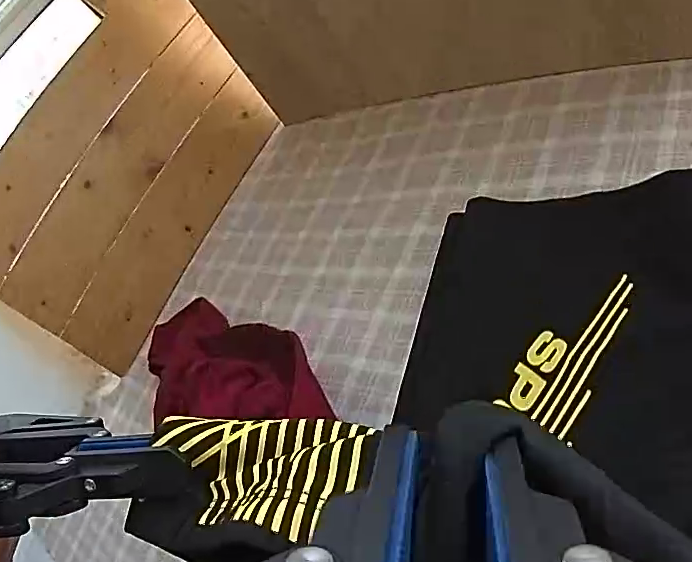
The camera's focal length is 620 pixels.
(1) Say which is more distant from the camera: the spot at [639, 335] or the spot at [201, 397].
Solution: spot at [201, 397]
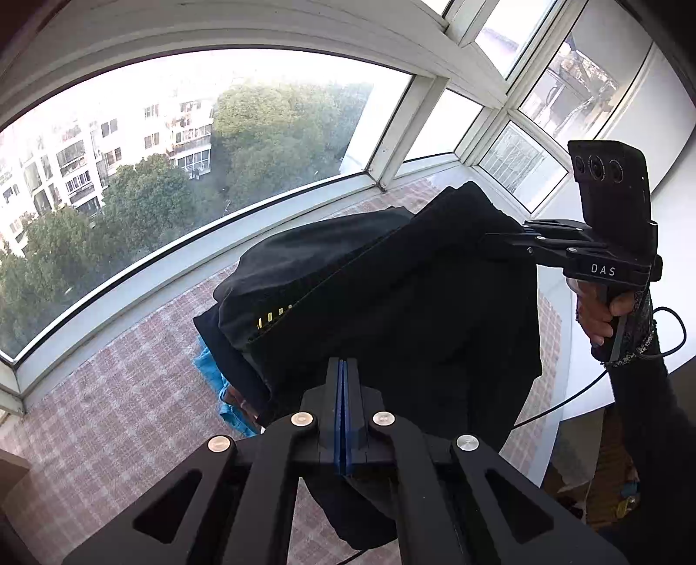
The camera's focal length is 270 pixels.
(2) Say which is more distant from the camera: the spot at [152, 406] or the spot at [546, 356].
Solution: spot at [546, 356]
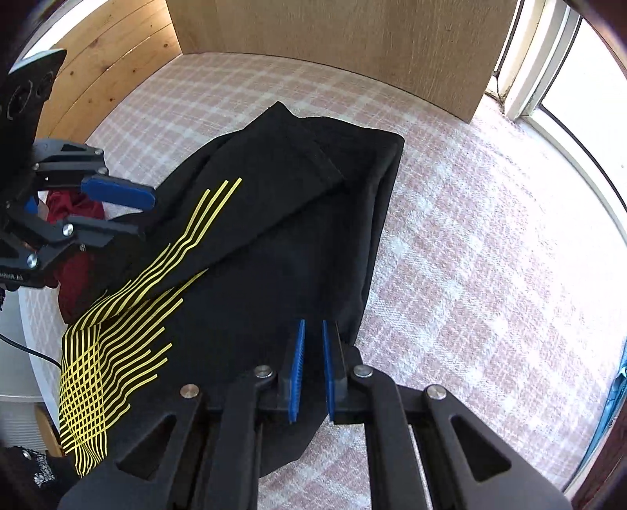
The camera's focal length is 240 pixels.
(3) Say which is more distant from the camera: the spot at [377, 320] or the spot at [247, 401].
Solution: spot at [377, 320]
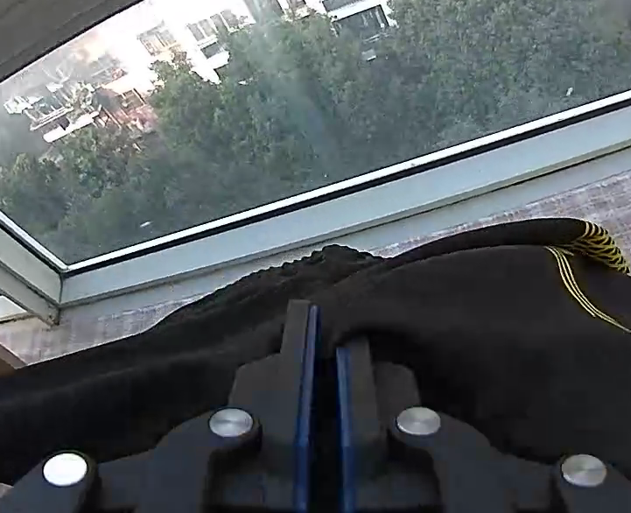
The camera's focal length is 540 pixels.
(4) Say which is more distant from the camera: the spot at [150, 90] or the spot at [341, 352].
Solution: spot at [150, 90]
